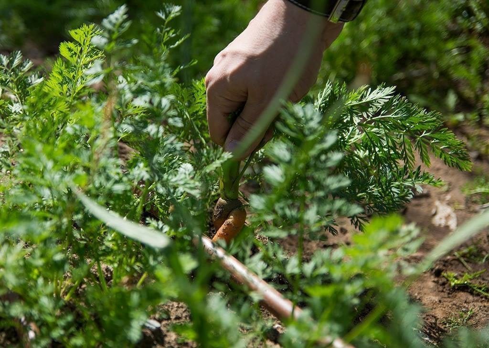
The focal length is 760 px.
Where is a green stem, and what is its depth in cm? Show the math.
Pixel: (229, 179)
Edge pixels: (228, 199), (231, 159)
Size in the image = sqrt((231 - 228)^2 + (199 - 159)^2) = 40 px
True size ≈ 4.5 cm
Depth = focal length * true size / size in the image = 760 * 4.5 / 40 = 85.5 cm
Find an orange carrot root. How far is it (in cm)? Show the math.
Pixel: (231, 225)
Edge pixels: (215, 241), (244, 209)
Size in the image = sqrt((244 - 215)^2 + (241 - 209)^2) = 43 px
True size ≈ 4.8 cm
Depth = focal length * true size / size in the image = 760 * 4.8 / 43 = 84.8 cm
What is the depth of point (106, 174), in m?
0.70
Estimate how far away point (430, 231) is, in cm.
104.6
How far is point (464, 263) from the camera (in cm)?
98.2
